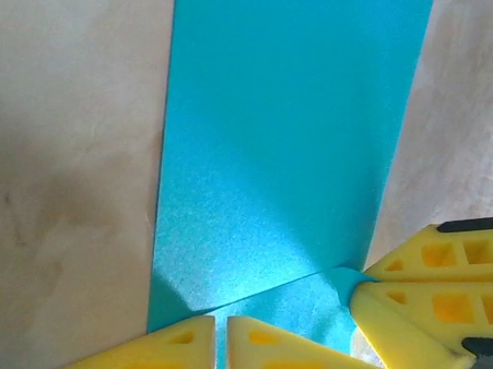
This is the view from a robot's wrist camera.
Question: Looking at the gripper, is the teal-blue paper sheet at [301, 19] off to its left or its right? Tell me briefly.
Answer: My answer: right.

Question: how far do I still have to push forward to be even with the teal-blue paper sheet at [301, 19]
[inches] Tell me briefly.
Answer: 1.0 inches from the fingertips.

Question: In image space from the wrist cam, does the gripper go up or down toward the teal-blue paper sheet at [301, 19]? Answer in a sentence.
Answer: It's up.

